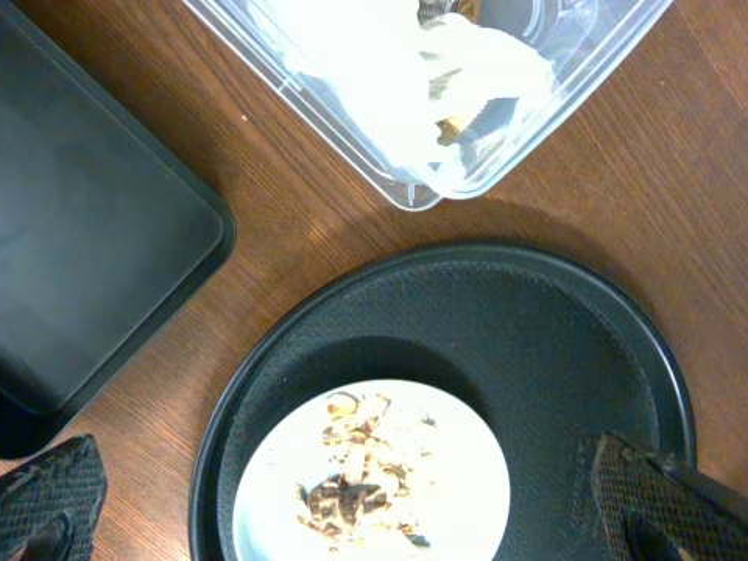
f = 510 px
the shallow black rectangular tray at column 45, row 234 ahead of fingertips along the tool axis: 20 centimeters.
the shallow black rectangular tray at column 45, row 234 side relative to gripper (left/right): Left.
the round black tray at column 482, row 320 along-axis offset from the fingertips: 23 centimeters.
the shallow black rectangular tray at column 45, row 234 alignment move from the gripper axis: Left 18 centimeters; down 3 centimeters.
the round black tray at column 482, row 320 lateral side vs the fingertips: Right.
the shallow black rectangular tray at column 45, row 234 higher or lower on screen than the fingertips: Higher.
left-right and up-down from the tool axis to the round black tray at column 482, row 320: Right 9 centimeters; down 10 centimeters.
